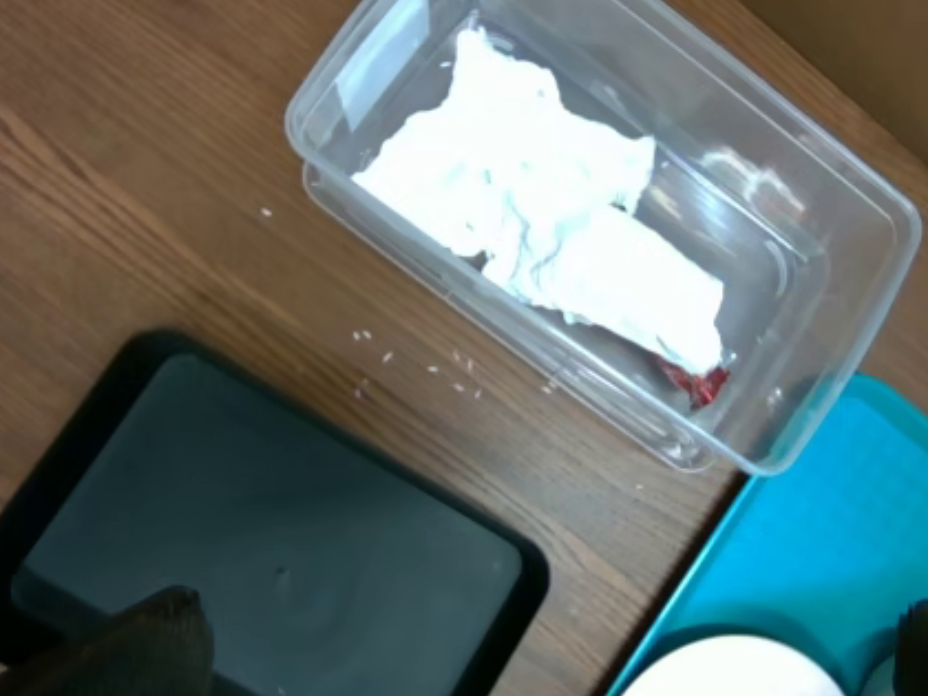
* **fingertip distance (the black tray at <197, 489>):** 383 mm
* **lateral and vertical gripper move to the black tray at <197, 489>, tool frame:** left by 210 mm, down by 171 mm
